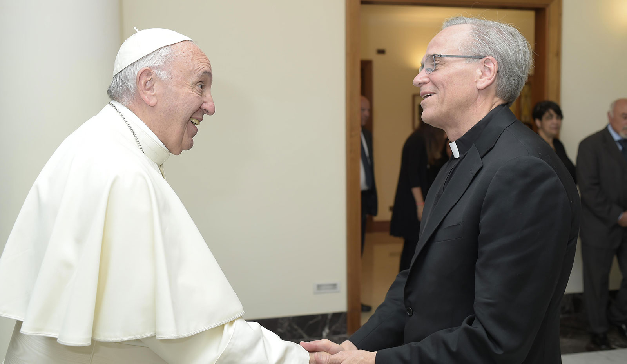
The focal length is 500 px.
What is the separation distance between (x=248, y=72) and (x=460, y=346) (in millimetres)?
3016

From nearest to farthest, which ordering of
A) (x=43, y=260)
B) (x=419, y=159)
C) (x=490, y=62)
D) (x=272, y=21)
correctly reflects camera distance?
1. (x=43, y=260)
2. (x=490, y=62)
3. (x=272, y=21)
4. (x=419, y=159)

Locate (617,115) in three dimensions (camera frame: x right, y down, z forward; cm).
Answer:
(255, -55, 416)

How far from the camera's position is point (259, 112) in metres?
3.96

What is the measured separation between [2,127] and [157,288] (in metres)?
1.65

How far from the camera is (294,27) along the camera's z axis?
3.97 meters

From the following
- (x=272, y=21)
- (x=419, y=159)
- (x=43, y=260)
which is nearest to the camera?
(x=43, y=260)

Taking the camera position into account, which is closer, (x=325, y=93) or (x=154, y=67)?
(x=154, y=67)

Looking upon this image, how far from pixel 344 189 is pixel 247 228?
0.86 meters

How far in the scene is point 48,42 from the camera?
8.10ft

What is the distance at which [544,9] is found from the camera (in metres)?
4.49

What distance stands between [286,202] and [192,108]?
2.44 metres

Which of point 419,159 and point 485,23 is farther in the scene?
point 419,159

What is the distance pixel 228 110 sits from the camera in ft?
12.8

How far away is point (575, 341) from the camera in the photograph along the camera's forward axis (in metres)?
4.05

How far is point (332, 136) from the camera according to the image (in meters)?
4.07

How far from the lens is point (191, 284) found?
1353mm

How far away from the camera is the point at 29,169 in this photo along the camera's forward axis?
2.46m

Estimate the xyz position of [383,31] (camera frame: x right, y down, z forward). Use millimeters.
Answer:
(1234, -2676, 8812)

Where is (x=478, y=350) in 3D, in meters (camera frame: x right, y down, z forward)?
(0.45, 0.46, 1.35)

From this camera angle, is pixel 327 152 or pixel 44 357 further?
pixel 327 152

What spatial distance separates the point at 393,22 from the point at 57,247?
8.33 meters

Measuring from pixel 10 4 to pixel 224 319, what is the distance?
6.54 ft
